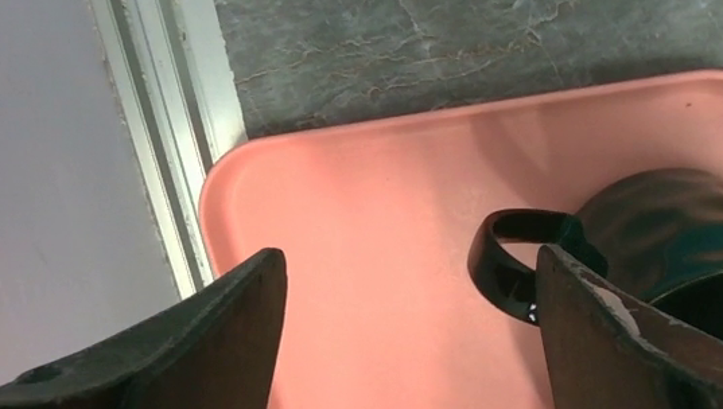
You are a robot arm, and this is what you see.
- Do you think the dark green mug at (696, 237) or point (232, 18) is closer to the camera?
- The dark green mug at (696, 237)
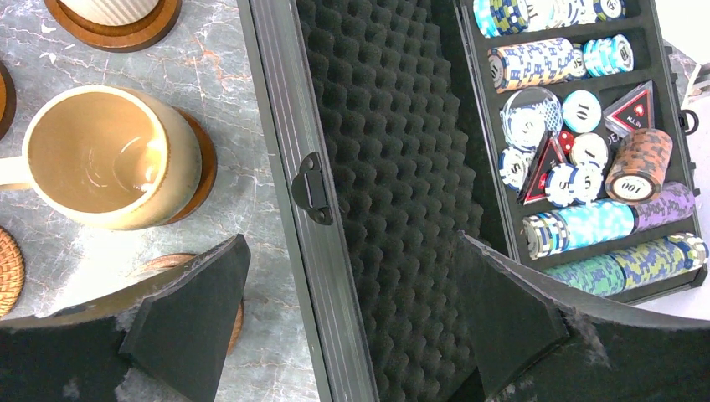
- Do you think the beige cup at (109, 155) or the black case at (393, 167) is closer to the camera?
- The black case
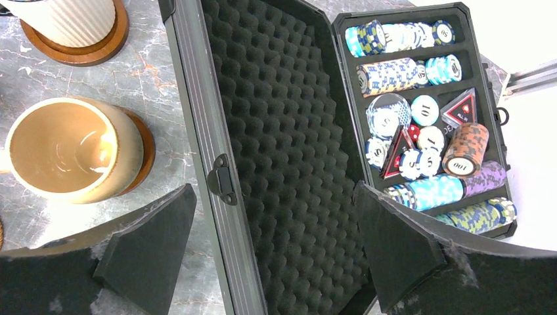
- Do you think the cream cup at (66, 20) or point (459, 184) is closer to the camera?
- The cream cup at (66, 20)
